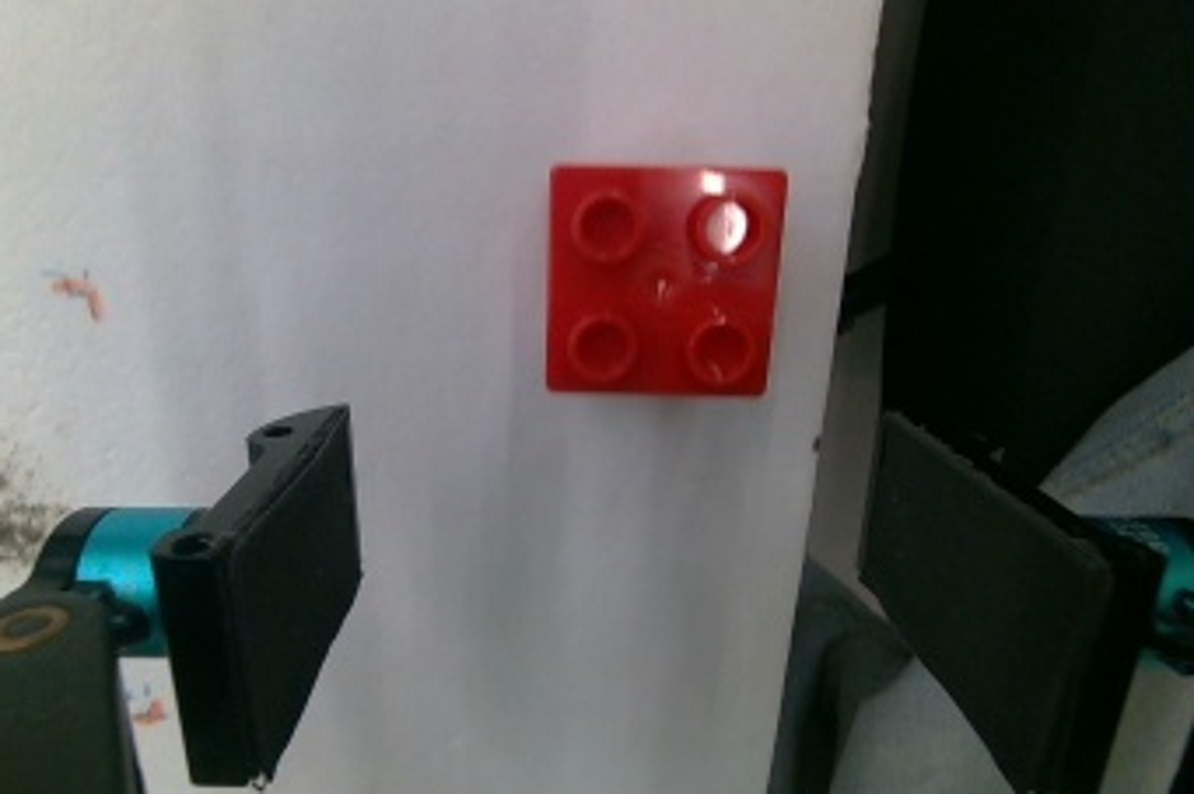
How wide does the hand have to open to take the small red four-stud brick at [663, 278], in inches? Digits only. 1.2
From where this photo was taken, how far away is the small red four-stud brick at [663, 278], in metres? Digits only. 0.102
